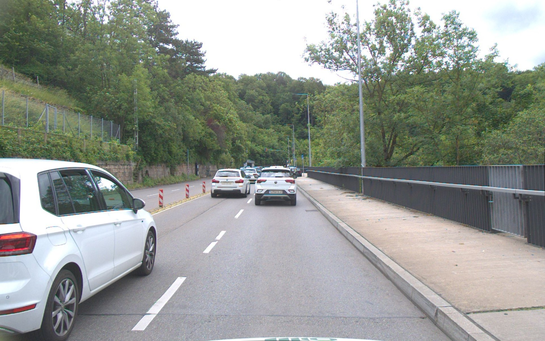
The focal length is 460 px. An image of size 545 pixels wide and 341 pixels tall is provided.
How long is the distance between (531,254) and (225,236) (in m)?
6.19

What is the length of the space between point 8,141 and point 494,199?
19.1 m

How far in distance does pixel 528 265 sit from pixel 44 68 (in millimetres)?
45034

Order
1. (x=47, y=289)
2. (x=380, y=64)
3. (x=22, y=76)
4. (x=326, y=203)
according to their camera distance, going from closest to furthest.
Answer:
(x=47, y=289)
(x=326, y=203)
(x=380, y=64)
(x=22, y=76)

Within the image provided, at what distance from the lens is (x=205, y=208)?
57.8 feet

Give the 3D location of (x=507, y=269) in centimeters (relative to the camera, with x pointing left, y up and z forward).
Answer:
(-308, -130, 613)

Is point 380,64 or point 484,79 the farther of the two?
point 380,64

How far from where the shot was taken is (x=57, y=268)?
3.80m

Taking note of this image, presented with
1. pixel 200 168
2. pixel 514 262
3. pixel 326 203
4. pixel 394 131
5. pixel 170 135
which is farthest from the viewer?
pixel 200 168

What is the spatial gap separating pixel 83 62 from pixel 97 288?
41465 mm

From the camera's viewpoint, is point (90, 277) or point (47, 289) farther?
point (90, 277)

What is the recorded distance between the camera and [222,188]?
22.8 meters

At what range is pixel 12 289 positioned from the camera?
10.3ft

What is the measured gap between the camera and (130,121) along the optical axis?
4000 centimetres

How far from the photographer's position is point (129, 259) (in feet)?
18.4

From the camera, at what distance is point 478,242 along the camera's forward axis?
27.0ft

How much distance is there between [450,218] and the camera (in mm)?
11490

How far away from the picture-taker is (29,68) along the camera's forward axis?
40.5 metres

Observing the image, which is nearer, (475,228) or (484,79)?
(475,228)

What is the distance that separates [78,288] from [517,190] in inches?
282

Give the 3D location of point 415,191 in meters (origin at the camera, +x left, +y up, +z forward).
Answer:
(-4.37, -0.73, 14.49)

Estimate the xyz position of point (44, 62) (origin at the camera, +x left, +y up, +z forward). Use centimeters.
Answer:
(2247, 971, 4429)

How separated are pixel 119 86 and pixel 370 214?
32.6 m
